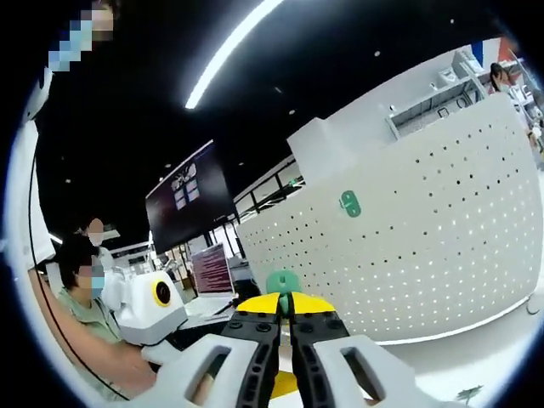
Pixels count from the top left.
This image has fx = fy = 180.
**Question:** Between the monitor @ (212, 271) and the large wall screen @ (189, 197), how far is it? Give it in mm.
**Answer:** 356 mm

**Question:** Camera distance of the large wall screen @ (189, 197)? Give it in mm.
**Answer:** 708 mm

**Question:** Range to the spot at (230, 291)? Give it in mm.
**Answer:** 682 mm

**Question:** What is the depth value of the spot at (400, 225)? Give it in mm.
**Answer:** 232 mm

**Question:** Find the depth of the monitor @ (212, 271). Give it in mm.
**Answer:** 765 mm

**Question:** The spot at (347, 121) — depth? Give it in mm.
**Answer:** 2501 mm

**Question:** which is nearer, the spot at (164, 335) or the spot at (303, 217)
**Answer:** the spot at (164, 335)

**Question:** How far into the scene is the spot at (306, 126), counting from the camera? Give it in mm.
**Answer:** 2858 mm

